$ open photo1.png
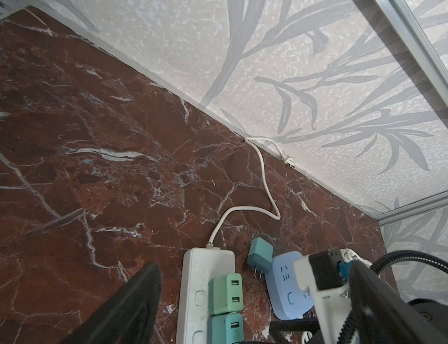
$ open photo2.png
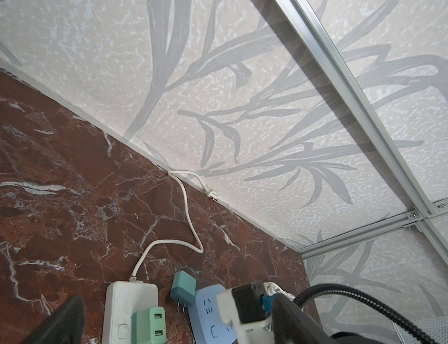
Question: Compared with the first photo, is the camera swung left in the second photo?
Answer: no

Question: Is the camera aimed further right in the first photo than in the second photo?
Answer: no

